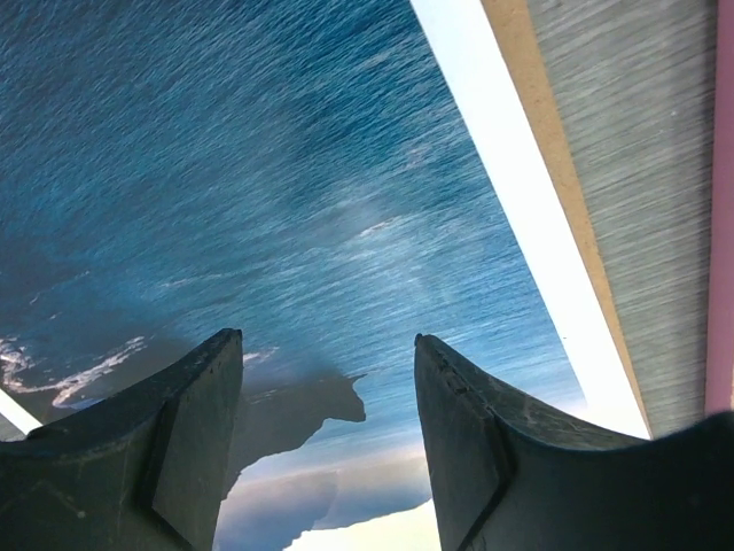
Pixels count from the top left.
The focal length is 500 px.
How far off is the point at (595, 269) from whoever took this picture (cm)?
18.1cm.

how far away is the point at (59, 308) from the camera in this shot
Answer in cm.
21.8cm.

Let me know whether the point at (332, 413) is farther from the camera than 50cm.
Nope.

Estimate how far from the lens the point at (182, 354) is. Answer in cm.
22.5cm.

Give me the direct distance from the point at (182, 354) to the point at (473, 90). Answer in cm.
16.7cm.

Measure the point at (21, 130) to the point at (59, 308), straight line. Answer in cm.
8.3cm.

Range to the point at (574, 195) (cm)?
16.7cm.

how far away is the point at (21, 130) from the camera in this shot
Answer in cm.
17.3cm.

